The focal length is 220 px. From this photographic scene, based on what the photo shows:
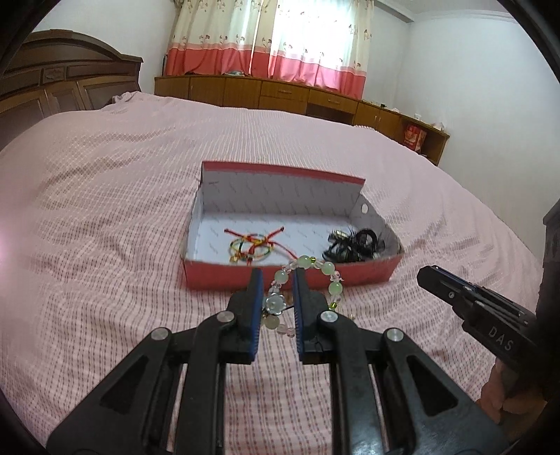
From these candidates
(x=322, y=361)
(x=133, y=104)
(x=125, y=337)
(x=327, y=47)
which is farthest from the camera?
(x=327, y=47)

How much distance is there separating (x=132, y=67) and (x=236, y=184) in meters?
1.710

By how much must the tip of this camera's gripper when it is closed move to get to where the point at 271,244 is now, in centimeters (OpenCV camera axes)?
(-0.7, -0.6, 16.4)

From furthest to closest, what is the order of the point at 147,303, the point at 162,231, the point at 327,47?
the point at 327,47, the point at 162,231, the point at 147,303

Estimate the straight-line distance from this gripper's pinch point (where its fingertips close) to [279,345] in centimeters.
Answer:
9.1

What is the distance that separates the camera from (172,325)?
17.3cm

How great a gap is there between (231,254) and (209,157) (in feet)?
1.053

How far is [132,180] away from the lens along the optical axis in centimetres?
35.4

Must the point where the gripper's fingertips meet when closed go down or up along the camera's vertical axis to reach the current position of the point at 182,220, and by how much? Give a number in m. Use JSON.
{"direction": "up", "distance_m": 0.040}

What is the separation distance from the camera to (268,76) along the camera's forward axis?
2021 mm

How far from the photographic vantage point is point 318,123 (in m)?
1.097

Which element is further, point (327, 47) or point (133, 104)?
point (327, 47)

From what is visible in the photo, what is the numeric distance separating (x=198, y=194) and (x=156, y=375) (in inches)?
10.82

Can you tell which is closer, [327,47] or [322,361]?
[322,361]

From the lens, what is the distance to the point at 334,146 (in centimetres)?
77.1

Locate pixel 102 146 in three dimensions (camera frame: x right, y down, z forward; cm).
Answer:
(-43.9, -19.6, 38.6)

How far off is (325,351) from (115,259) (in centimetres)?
26.9

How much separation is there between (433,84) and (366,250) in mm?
2847

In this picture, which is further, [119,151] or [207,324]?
[119,151]

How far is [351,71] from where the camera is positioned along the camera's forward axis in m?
2.065

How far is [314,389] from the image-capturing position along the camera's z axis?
0.142m

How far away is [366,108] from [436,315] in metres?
2.528

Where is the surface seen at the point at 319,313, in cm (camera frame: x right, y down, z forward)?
(1.7, 3.6, 8.0)

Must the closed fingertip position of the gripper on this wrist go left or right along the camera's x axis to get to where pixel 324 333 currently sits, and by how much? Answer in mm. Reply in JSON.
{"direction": "right", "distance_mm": 19}

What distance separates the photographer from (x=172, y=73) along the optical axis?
168.2cm

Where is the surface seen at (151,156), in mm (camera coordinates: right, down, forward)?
(-310, -166, 453)

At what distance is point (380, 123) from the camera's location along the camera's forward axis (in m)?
2.108
